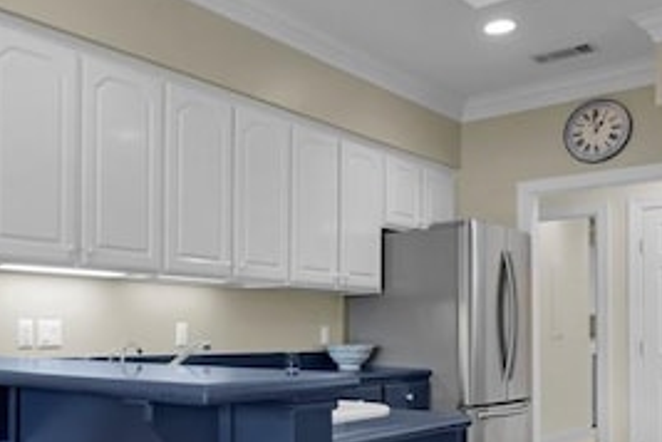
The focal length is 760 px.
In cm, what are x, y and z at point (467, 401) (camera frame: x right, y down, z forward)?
(77, 105, 448)

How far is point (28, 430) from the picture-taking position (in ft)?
6.41

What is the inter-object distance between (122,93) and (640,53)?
3.18 metres

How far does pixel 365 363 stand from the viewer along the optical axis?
4778mm

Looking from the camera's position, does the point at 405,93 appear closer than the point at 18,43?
No

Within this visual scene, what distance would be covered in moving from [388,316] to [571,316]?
11.2 feet

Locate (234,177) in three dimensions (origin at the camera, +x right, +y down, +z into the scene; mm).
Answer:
(-482, -200, 3724)

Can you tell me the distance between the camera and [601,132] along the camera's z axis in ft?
17.1

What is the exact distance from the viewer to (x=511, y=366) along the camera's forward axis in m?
4.87

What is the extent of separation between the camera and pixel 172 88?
3.45m

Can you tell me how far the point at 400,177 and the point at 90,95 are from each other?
2489 millimetres

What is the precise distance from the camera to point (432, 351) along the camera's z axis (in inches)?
182

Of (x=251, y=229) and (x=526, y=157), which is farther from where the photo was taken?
(x=526, y=157)

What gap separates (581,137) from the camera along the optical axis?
5290 mm

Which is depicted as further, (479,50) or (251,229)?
(479,50)

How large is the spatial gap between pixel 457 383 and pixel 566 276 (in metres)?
3.50

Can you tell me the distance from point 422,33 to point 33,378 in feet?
11.5

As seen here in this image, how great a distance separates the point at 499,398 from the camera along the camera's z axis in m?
4.73

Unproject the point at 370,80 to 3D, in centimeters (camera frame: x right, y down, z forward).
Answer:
(20, -82, 484)

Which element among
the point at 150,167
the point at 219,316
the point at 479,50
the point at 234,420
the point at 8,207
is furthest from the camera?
the point at 479,50

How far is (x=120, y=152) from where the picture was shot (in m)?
3.13

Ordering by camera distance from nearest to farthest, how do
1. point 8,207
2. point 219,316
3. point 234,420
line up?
1. point 234,420
2. point 8,207
3. point 219,316

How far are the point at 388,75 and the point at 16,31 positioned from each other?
2.63m
